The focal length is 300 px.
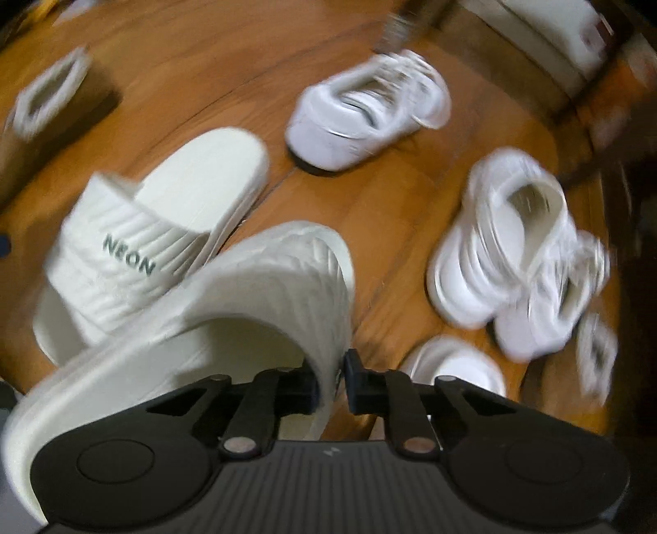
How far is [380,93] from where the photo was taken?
0.262 m

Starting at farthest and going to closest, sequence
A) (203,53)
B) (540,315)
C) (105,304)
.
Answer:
(203,53)
(540,315)
(105,304)

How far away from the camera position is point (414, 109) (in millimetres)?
255

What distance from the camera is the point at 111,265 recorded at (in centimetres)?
15.7

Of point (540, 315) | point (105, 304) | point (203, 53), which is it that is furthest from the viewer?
point (203, 53)

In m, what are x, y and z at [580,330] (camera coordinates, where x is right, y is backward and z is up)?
(0.274, -0.245, -0.055)

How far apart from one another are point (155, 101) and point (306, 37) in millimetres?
279

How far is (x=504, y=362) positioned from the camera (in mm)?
292

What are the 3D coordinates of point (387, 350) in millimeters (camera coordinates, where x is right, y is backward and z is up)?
(52, -264, -62)

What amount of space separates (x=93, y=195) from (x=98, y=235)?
0.089ft

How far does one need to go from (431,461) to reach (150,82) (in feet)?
1.516

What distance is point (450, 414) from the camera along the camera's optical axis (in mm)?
68

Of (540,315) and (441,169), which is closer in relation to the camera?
(540,315)

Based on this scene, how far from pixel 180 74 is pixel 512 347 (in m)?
0.515

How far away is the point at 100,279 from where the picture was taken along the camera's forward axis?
0.156 meters

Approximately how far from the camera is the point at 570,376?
23.6cm

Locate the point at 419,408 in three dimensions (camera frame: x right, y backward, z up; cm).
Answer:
(2.3, -6.9, -3.2)

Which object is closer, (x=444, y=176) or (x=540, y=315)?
(x=540, y=315)

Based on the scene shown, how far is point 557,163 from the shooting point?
48.7 centimetres

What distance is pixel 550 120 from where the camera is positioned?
568mm

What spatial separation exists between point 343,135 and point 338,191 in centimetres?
6.8

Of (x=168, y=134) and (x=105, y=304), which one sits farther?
(x=168, y=134)

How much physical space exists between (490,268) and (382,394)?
0.204 m
